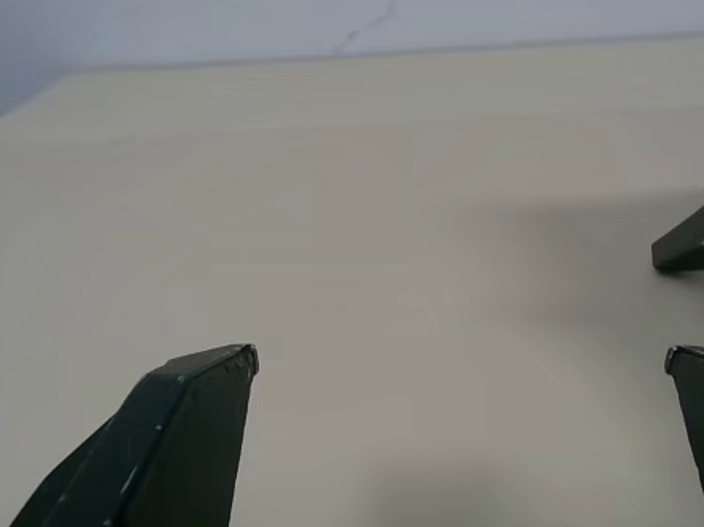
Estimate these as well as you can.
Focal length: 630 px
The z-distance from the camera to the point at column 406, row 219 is 29.5 centimetres.
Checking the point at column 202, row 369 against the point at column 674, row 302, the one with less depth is the point at column 202, row 369.
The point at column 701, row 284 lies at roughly 22.6 centimetres from the camera.
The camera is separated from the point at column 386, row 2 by 53.3 centimetres.
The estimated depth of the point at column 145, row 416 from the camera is 7.0 centimetres.
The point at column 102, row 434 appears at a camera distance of 6.9 centimetres.
